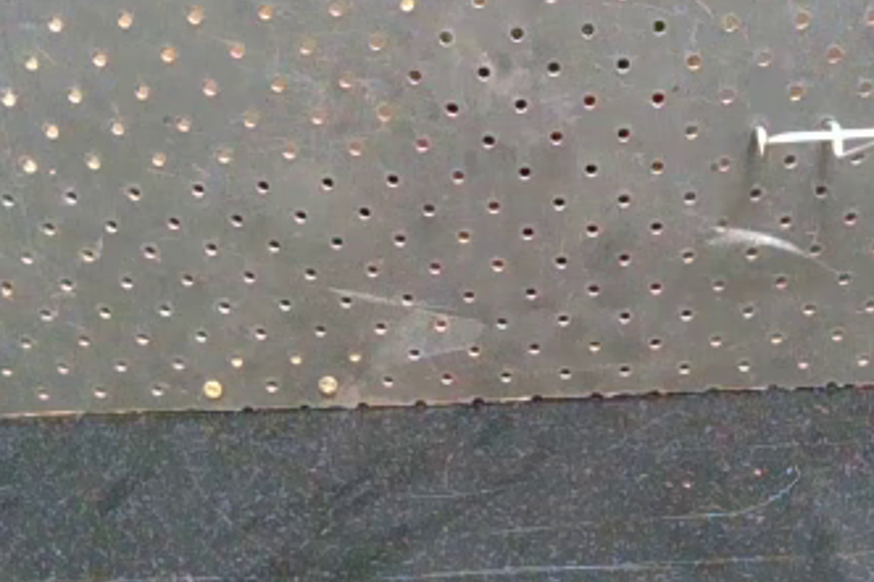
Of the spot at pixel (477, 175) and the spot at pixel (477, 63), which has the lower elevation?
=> spot at pixel (477, 175)
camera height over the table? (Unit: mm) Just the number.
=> 227
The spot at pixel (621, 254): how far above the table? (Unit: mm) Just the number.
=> 69
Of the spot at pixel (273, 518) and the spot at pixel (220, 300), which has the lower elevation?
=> spot at pixel (273, 518)
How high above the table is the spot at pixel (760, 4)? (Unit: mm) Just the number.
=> 163
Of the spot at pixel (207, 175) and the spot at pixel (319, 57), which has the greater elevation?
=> spot at pixel (319, 57)
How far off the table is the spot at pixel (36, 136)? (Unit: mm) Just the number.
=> 129
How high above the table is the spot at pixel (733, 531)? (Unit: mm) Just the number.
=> 0
